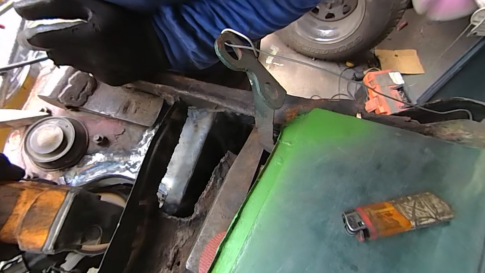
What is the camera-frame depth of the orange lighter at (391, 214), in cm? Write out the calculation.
Edges: (345, 228), (448, 204)
True size parallel to the image plane ~ 8.5 cm
Apparent size = sqrt((448 - 345)**2 + (228 - 204)**2) = 106 px
Focal length ~ 220 px
Distance from the camera = focal length * true size / apparent size = 220 * 8.5 / 106 = 17.6 cm
